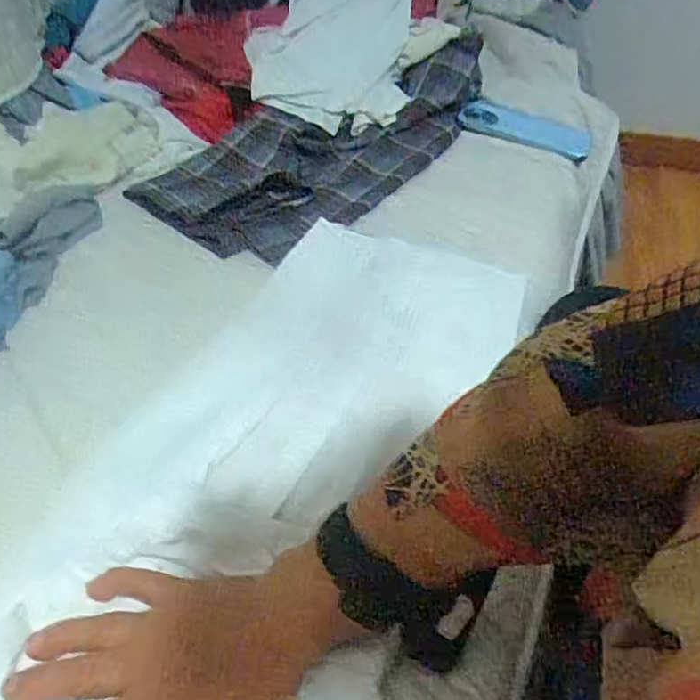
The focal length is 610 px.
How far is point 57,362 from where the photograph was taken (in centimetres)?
49.0

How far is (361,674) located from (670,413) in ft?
0.677

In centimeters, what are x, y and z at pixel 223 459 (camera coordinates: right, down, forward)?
(-8.6, 7.5, 41.5)

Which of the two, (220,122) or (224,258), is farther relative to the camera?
(220,122)

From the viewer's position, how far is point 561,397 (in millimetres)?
264

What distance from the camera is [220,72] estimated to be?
0.823 m

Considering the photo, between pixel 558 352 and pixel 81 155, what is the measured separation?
0.643 m

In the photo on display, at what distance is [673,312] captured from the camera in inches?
9.55

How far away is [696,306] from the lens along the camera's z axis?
0.776ft

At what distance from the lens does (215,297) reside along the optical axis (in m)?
0.547

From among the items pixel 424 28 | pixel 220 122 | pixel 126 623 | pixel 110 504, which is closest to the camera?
pixel 126 623

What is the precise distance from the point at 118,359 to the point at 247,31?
524mm

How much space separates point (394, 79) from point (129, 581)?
65.2 cm

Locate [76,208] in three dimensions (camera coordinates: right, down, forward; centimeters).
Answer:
(-27.6, -14.2, 60.6)

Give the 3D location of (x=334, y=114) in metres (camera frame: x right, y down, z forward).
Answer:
(-0.020, -0.295, 0.752)

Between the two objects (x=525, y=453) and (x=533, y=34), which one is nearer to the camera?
(x=525, y=453)

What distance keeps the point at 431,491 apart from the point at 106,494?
22.6 centimetres

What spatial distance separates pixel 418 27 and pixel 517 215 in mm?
284

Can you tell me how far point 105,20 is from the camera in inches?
32.24

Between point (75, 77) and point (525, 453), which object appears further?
point (75, 77)

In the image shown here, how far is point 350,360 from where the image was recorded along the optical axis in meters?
0.503

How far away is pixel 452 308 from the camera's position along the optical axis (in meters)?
0.549

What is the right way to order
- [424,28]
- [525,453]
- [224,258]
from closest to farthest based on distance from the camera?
[525,453], [224,258], [424,28]
